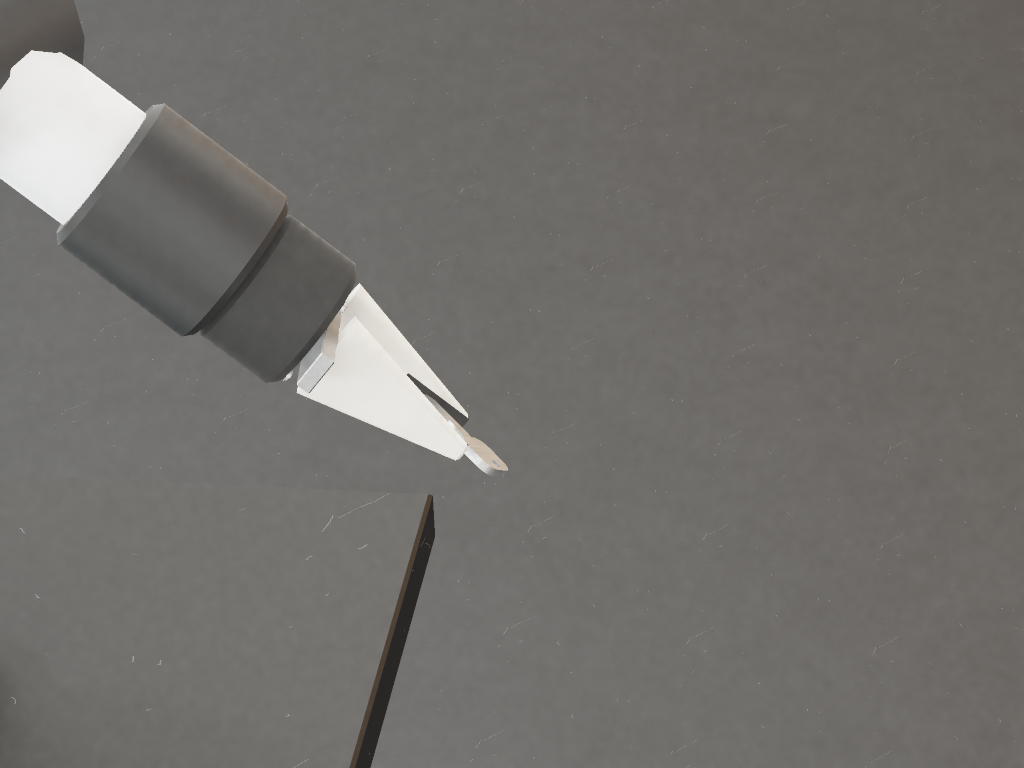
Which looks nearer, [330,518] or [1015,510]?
[330,518]

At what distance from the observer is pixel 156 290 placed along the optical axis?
1.195 meters

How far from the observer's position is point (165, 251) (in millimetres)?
1186

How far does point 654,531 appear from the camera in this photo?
2887 mm

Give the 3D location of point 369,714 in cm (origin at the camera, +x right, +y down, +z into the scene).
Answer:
(-6.6, 15.3, 152.4)

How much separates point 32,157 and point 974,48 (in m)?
2.610

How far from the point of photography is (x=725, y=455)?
2987mm

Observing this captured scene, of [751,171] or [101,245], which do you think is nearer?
[101,245]

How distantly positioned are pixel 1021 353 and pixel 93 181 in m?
2.037

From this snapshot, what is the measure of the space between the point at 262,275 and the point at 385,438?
183.9cm

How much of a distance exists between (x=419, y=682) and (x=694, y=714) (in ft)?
0.755

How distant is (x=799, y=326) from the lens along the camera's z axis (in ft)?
10.425

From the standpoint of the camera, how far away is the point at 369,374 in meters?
1.206

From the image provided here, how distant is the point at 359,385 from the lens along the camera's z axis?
1.207 meters

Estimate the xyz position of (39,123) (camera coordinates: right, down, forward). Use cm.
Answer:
(-16.9, -9.3, 117.9)

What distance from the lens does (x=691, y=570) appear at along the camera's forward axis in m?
2.834

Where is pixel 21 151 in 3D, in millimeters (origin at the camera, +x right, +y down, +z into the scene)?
(-176, -84, 1182)

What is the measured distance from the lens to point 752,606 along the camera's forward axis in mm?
2785

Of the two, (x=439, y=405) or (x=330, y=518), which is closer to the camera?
(x=439, y=405)

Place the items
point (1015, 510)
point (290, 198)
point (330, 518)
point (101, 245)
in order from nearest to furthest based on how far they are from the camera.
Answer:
point (101, 245), point (330, 518), point (1015, 510), point (290, 198)

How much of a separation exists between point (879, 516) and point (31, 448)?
0.783 metres

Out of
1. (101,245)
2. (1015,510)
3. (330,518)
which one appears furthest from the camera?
(1015,510)

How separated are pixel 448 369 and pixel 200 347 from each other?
247mm
